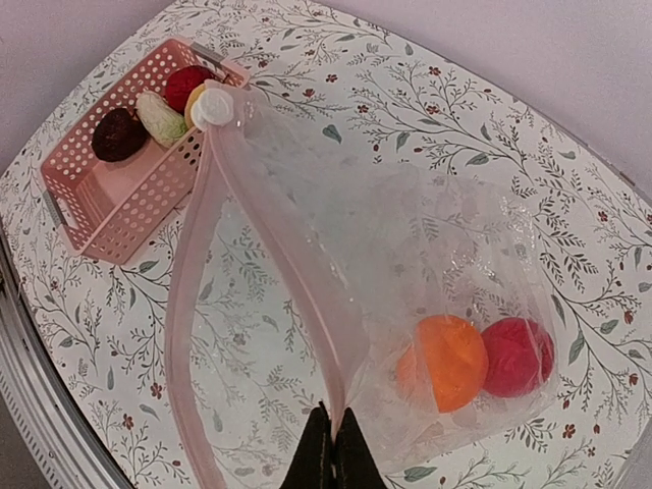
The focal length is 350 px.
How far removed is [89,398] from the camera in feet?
1.12

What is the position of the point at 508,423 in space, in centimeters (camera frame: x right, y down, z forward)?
(18.2, 18.1, 28.3)

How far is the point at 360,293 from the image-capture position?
343 mm

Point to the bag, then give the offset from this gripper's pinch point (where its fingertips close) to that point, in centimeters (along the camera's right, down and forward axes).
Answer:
[408, 245], offset (8.2, -4.9, 26.2)

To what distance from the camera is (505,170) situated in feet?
1.22

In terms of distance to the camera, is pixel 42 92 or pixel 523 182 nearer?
pixel 523 182

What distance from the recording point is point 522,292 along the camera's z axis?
0.32 metres

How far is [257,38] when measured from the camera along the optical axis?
503 mm

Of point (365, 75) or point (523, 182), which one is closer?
point (523, 182)

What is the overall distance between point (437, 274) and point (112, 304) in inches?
15.39

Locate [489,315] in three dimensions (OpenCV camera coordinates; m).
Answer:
(0.165, 0.074, 0.322)

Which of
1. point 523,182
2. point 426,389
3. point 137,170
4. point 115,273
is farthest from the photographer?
point 137,170

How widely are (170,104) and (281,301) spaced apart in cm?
30.7

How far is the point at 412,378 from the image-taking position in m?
0.29

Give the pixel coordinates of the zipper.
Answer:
[271,245]

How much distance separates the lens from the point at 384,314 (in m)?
0.33

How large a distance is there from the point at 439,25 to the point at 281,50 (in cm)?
24.3

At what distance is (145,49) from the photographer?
1.811 feet

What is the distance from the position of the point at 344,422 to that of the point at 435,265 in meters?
0.29
